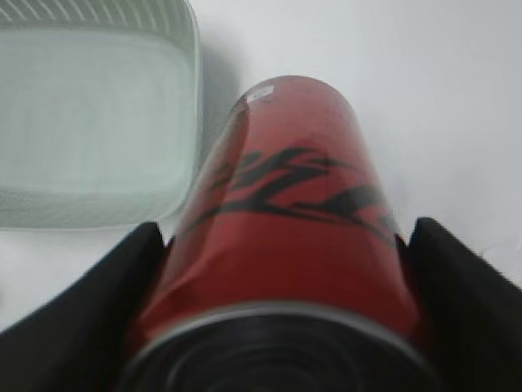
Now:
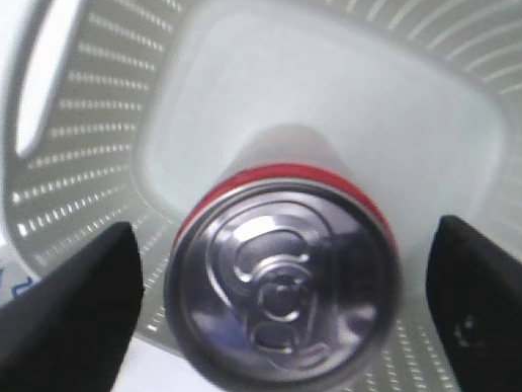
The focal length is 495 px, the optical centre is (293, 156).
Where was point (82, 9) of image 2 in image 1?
out of view
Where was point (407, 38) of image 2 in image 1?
[114, 24]
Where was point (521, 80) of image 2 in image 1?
[176, 22]
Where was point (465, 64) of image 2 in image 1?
[154, 27]
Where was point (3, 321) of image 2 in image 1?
on the gripper
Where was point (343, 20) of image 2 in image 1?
[73, 27]
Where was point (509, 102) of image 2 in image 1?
[189, 41]
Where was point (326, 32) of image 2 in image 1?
[65, 38]
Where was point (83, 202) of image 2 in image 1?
out of view
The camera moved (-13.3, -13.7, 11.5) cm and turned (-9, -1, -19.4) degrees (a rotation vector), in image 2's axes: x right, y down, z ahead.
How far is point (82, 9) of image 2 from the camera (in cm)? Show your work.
Same point in image 1: out of view, so can't triangulate
Estimated depth ≈ 17.5 cm
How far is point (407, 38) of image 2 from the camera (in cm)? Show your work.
Same point in image 1: (114, 24)
Lens distortion: small
With the camera's turn undone = (114, 24) rotated by (9, 1, 19.4) degrees = (183, -117)
Parallax in x = 183 - 407 = -224 px
Pixels from centre = 183 - 293 = -110 px
Depth = (focal length · move right - pixels from centre · move ahead) / parallax = (495 · (-13.3) - (-110) · 11.5) / (-224) = (-6583.5 - (-1265)) / (-224) = -5318.5 / (-224) = 23.7 cm
